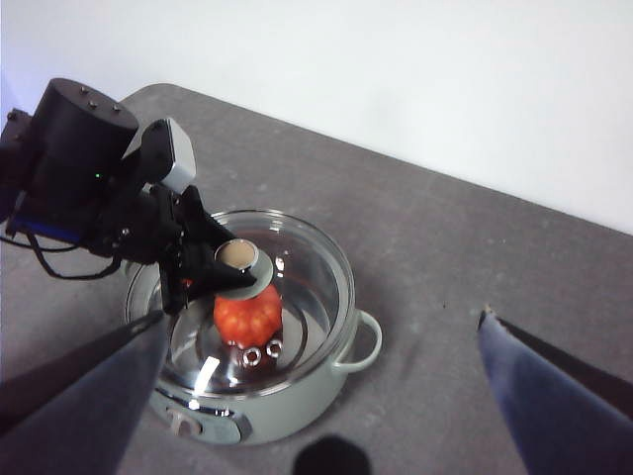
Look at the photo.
| camera depth of point x=549, y=394 (inches) | 3.9 |
| lens-to-point x=609, y=230 distance (inches) | 29.3 |
| point x=128, y=121 depth (inches) | 12.6 |
| range delta point x=272, y=91 minus point x=45, y=387 (inches) | 32.8 |
| point-to-point distance point x=7, y=291–point x=144, y=207 (inches) | 16.3 |
| farther from viewpoint point x=7, y=291 vs point x=144, y=207 | point x=7, y=291 |
